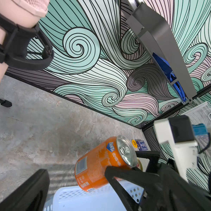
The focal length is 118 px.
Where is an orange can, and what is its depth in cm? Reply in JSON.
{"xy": [98, 164], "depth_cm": 20.4}
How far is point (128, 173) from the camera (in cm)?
17.3
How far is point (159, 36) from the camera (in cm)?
26.2
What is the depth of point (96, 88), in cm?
54.9
